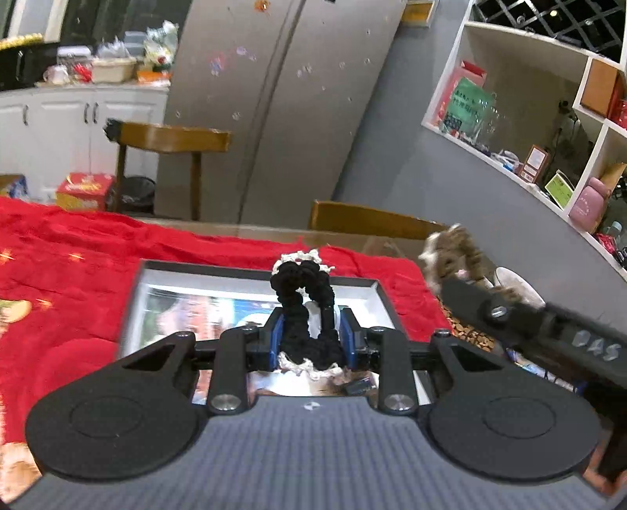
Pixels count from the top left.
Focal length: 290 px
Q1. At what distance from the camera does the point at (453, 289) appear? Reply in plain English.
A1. The camera sees the point at (453, 289) at a depth of 5.9 in.

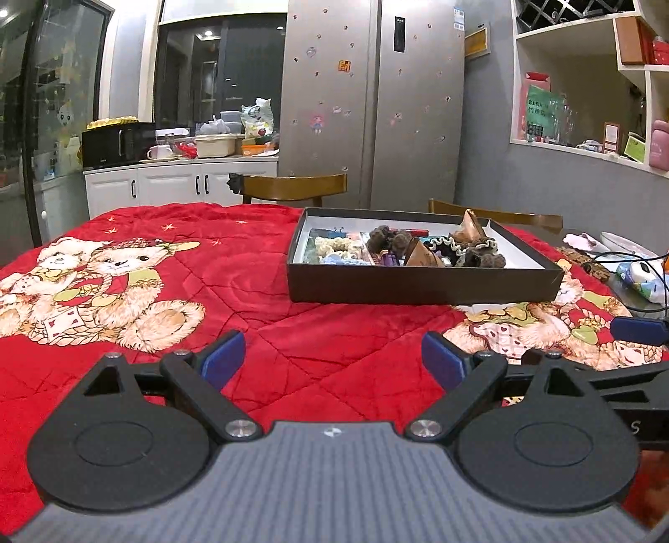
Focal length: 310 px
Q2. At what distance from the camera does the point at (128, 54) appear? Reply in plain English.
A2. The camera sees the point at (128, 54) at a depth of 62.9 in.

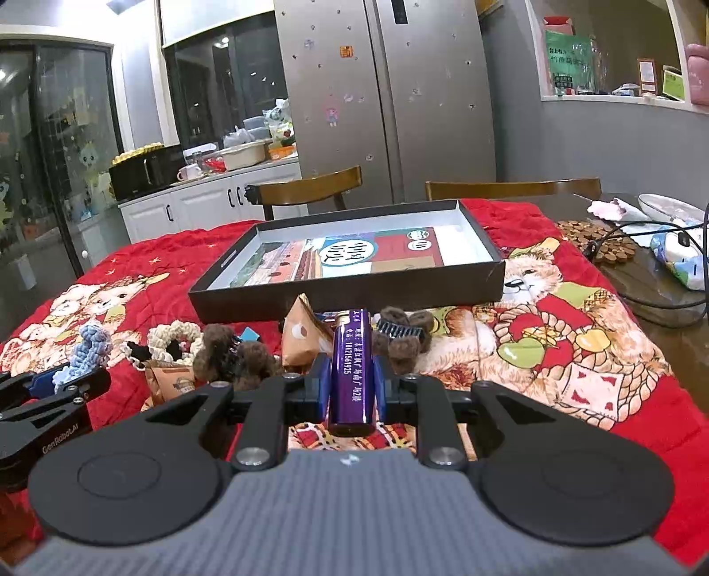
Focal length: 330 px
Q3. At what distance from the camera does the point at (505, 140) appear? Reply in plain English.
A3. The camera sees the point at (505, 140) at a depth of 53.8 in.

